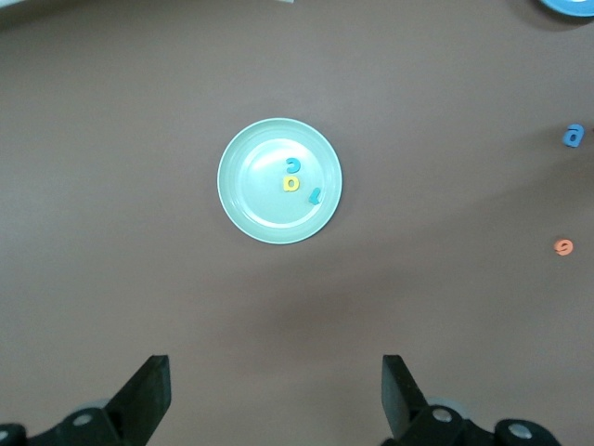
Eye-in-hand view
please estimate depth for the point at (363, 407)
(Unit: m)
0.641
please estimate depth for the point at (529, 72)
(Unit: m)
0.557
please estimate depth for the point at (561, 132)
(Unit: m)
0.568
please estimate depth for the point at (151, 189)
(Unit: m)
0.599
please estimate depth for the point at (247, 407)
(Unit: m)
0.648
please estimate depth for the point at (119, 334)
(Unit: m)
0.636
